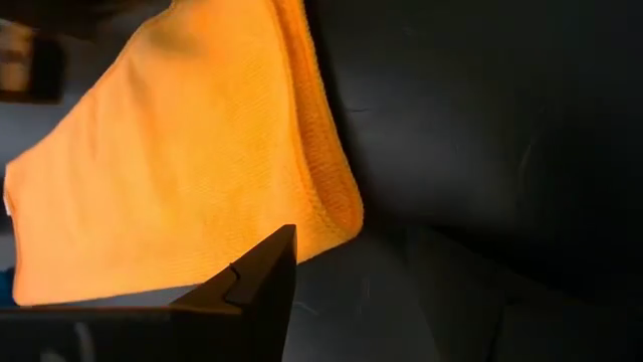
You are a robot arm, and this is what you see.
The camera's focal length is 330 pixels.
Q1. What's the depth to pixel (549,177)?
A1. 3.4 inches

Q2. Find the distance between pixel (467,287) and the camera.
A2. 2.8 inches

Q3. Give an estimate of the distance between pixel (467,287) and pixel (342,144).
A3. 2.8 inches

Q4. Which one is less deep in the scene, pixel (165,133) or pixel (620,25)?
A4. pixel (620,25)

